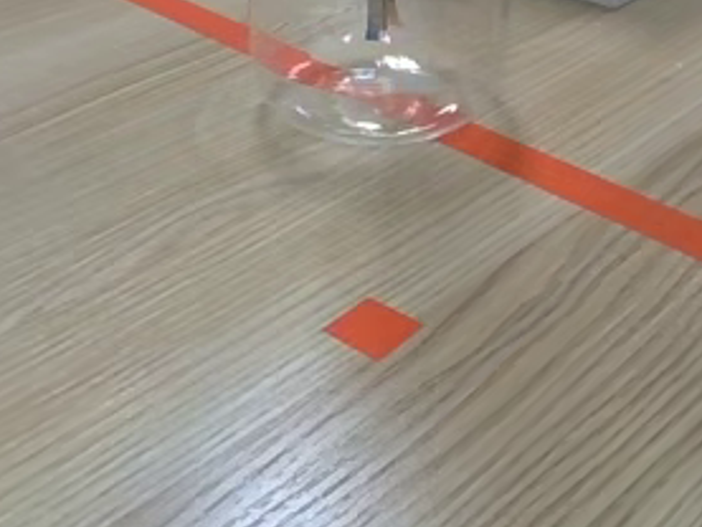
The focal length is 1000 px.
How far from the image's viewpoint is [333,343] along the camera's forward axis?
27.0 cm

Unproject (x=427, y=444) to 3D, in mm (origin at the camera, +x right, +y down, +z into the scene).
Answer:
(17, 42, 242)

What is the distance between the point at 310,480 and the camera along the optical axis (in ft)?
0.763

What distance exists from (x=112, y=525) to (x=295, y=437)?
47mm

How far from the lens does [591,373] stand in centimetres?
26.2

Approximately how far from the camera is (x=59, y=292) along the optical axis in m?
0.286

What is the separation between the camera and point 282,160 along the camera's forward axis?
346 millimetres

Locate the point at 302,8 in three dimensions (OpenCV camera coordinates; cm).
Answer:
(-1.6, -8.7, 33.2)

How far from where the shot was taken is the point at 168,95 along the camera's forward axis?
38.6cm

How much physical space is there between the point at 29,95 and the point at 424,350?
8.24 inches

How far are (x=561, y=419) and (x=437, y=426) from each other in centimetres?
3.0

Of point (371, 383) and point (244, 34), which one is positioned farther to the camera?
point (244, 34)

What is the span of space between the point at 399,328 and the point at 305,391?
0.035 m

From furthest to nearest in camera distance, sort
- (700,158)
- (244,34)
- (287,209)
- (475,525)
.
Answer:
(244,34) > (700,158) > (287,209) > (475,525)

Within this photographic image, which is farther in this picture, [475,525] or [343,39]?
[343,39]

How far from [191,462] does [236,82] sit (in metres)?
0.198

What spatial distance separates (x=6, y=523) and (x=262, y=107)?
0.200 m

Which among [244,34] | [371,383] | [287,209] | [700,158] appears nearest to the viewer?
[371,383]

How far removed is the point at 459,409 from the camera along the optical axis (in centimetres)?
25.1

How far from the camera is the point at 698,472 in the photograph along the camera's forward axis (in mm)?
236

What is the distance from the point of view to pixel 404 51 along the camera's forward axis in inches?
13.27

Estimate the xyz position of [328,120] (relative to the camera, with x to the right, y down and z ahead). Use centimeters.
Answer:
(-0.8, -5.1, 35.1)

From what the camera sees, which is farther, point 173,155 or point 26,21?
point 26,21
